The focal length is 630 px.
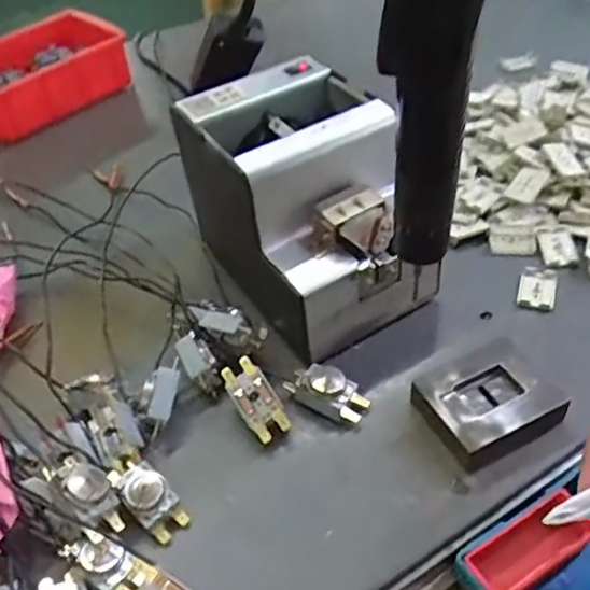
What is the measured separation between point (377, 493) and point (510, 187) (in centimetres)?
31.3

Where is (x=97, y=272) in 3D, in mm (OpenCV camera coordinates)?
(-162, -18, 519)

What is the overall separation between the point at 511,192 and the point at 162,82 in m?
0.456

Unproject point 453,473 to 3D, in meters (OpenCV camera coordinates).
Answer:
(0.102, 0.115, 0.406)

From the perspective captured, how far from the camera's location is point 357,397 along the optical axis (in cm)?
44.0

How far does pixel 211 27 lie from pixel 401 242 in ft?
1.239

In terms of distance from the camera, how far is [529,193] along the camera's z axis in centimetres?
56.7

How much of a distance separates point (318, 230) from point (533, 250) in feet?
0.695

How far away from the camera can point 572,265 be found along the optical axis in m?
0.520

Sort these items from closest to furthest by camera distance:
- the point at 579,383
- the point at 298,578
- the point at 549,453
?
the point at 298,578 < the point at 549,453 < the point at 579,383

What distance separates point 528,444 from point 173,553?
23.7 centimetres

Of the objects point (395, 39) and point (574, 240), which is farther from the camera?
point (574, 240)

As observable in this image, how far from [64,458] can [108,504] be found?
0.174ft

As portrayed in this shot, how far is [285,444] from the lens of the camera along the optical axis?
0.434 metres

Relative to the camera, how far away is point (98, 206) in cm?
63.0

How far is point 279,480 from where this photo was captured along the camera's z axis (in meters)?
0.416

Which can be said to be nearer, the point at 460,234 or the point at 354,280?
the point at 354,280

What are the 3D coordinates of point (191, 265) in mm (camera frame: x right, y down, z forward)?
(-94, -27, 572)

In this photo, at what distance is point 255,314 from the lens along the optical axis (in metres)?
0.525

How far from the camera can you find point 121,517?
0.386m

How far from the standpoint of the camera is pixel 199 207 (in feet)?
1.732

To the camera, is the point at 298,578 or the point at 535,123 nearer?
the point at 298,578

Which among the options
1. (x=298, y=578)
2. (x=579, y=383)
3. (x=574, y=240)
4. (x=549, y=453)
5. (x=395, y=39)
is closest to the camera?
(x=395, y=39)
